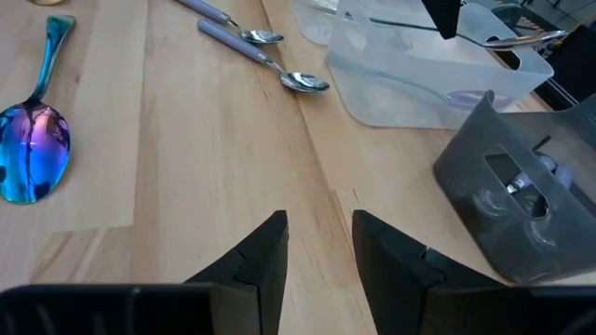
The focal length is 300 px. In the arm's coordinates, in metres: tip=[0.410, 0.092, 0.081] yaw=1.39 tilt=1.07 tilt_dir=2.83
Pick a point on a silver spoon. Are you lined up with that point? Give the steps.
Silver spoon: at (255, 36)
Going straight down, the gripper lands at: (277, 297)
Offset right in the image ≈ -0.038 m
Offset up in the image ≈ 0.259 m
Image right, in the arm's axes = (cos(yaw), sin(yaw)) = (cos(1.39), sin(1.39)) = (0.180, 0.984)
Image up, in the arm's axes = (-sin(yaw), cos(yaw)) = (-0.984, 0.180)
Move = offset right * image right + offset up * image up = -0.038 * (0.180, 0.984) + 0.259 * (-0.984, 0.180) = (-0.262, 0.009) m
Target = tip + move = (0.410, 0.092) + (-0.262, 0.009) = (0.148, 0.101) m
Distance to move = sqrt((-0.262)^2 + 0.009^2) = 0.262 m
Lined up (within 0.02 m)? 0.262 >= 0.02, so no
